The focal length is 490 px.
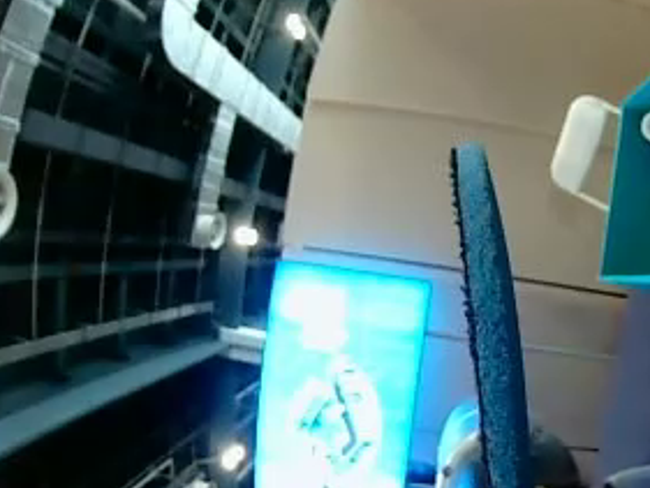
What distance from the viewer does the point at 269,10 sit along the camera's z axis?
551.5 cm

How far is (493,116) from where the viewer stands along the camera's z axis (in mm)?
1973

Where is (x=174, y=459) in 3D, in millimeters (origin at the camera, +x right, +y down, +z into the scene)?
(-1853, 2204, 4928)

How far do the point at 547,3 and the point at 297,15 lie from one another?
13.461 ft

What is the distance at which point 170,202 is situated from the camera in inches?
207.63

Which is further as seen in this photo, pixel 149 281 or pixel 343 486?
pixel 149 281

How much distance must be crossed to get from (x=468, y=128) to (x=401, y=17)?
2.059 ft

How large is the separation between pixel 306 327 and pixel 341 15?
55.24 inches

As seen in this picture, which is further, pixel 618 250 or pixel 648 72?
pixel 648 72

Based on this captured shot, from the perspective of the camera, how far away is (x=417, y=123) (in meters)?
2.052

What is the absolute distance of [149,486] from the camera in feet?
14.851

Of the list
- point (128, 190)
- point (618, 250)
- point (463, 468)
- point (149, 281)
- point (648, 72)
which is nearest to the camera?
point (463, 468)

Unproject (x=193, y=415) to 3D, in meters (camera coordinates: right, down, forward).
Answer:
(-1.665, 1.855, 5.366)

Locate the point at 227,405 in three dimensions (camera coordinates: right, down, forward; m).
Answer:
(-1.277, 1.846, 5.647)

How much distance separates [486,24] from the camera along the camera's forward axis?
1978 mm

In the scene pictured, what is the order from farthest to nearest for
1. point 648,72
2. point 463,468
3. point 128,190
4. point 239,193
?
point 239,193, point 128,190, point 648,72, point 463,468

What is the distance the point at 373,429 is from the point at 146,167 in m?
3.698

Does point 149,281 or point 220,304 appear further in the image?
point 220,304

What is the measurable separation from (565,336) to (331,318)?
1.020 m

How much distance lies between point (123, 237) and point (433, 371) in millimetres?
3782

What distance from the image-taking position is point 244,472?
5.563 m

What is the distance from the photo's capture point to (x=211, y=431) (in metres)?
5.546

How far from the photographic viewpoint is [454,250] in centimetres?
202.2
